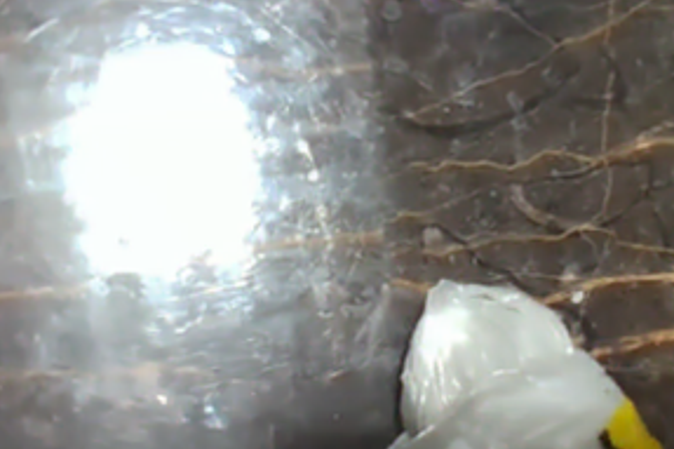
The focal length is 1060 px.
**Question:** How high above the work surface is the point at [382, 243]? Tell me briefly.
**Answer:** The point at [382, 243] is 0 mm above the work surface.

